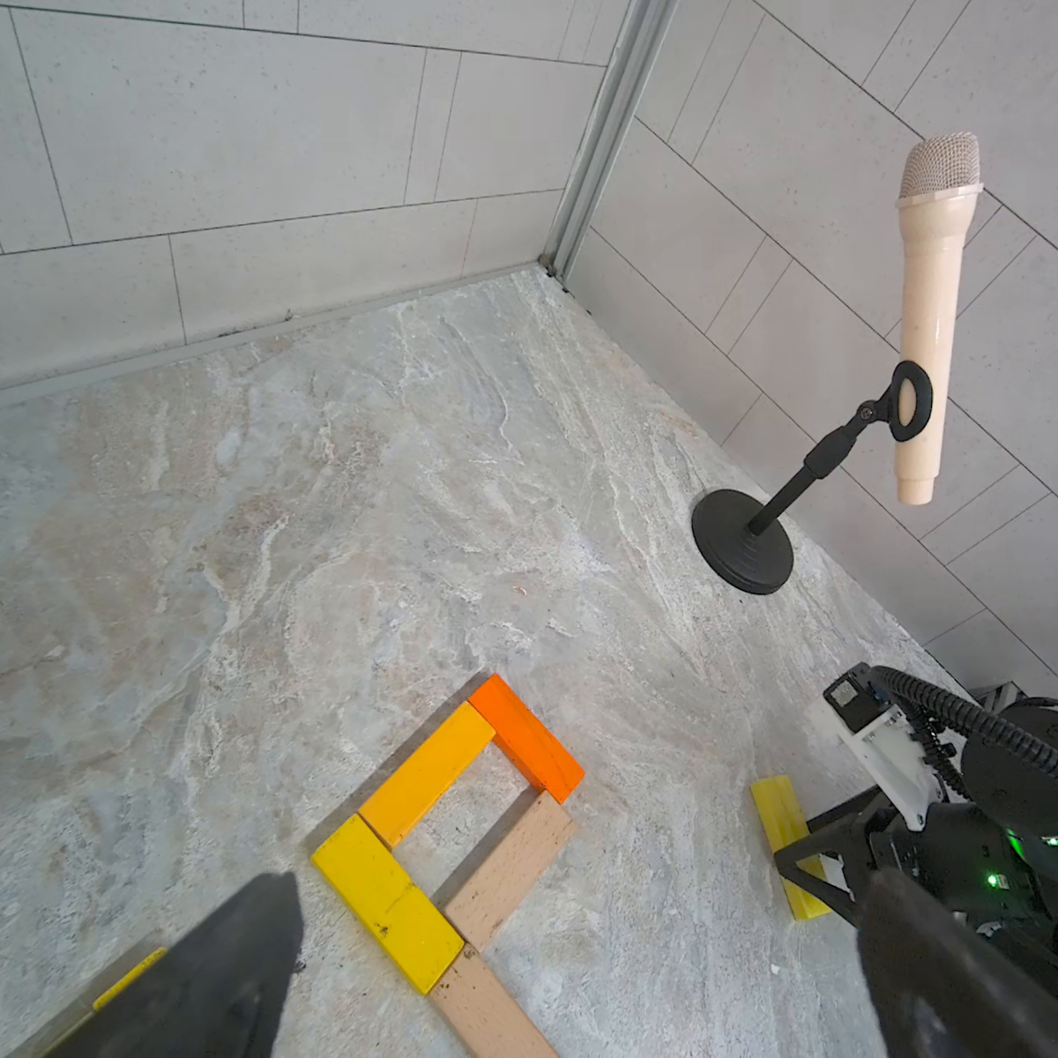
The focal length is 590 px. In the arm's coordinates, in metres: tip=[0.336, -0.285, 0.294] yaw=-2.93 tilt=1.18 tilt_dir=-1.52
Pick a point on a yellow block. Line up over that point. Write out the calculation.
Yellow block: at (353, 861)
Spot straight below the gripper: (370, 1007)
Error right in the picture ~ -0.022 m
Error up in the picture ~ 0.059 m
Picture right, in the arm's axes = (cos(yaw), sin(yaw)) = (cos(-2.93), sin(-2.93)) = (-0.978, -0.210)
Picture up, in the arm's axes = (-sin(yaw), cos(yaw)) = (0.210, -0.978)
Move = error right * picture right + error up * picture up = -0.022 * (-0.978, -0.210) + 0.059 * (0.210, -0.978) = (0.034, -0.053) m
New position = tip + move = (0.336, -0.285) + (0.034, -0.053) = (0.370, -0.338) m
Distance to move = sqrt(0.034**2 + (-0.053)**2) = 0.063 m
Lined up to begin with (within 0.02 m)? 0.063 >= 0.02, so no
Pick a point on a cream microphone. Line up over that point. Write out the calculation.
Cream microphone: at (942, 167)
Spot straight below the gripper: (370, 1007)
Error right in the picture ~ 0.224 m
Error up in the picture ~ 0.387 m
Picture right, in the arm's axes = (cos(yaw), sin(yaw)) = (cos(-2.93), sin(-2.93)) = (-0.978, -0.210)
Picture up, in the arm's axes = (-sin(yaw), cos(yaw)) = (0.210, -0.978)
Move = error right * picture right + error up * picture up = 0.224 * (-0.978, -0.210) + 0.387 * (0.210, -0.978) = (-0.138, -0.426) m
New position = tip + move = (0.336, -0.285) + (-0.138, -0.426) = (0.198, -0.711) m
Distance to move = sqrt((-0.138)**2 + (-0.426)**2) = 0.448 m
Lined up to begin with (within 0.02 m)? 0.448 >= 0.02, so no
